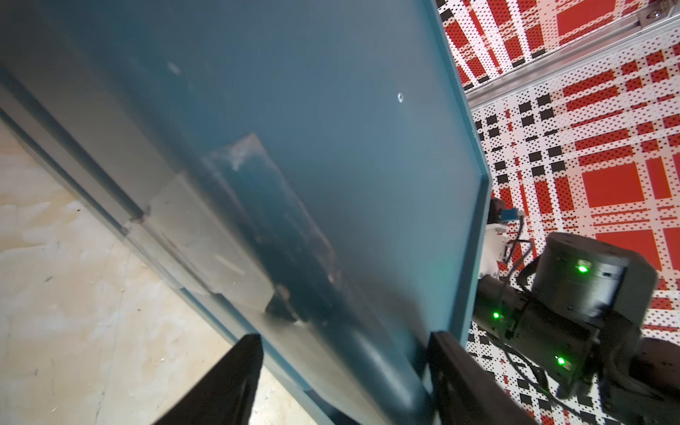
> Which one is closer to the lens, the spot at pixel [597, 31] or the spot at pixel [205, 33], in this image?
The spot at pixel [205, 33] is closest.
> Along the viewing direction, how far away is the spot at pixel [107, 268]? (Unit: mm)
Its depth is about 189mm.
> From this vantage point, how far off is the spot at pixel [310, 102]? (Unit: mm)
Somewhere near 73mm.
